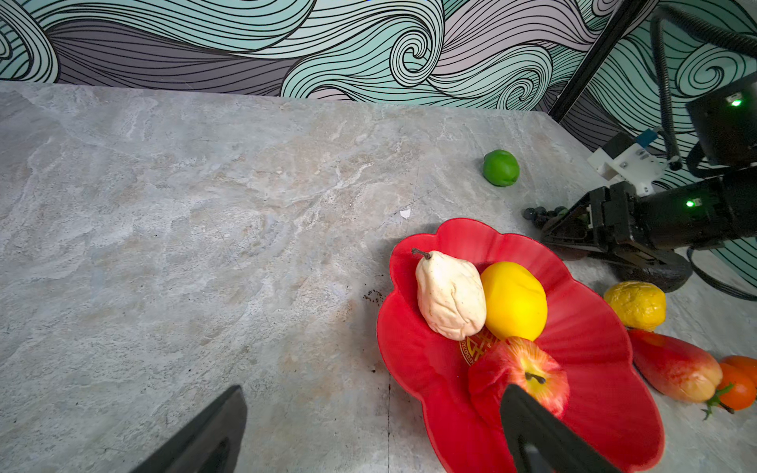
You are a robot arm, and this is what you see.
In a left-right mirrored copy of this photo, which side shows the red fruit bowl seen at [611, 412], left or right?
left
In standard image coordinates, is the x value of the red fruit bowl seen at [611, 412] greater than half the image width?
yes
